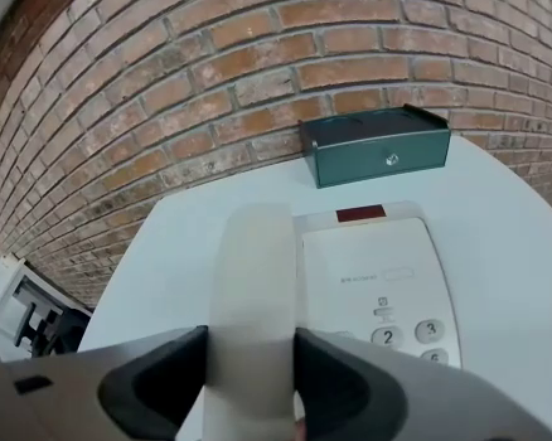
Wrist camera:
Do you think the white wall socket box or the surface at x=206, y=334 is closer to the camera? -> Not in view
Point to a cream telephone handset, then give the depth in cm. -> x=255, y=319, 8 cm
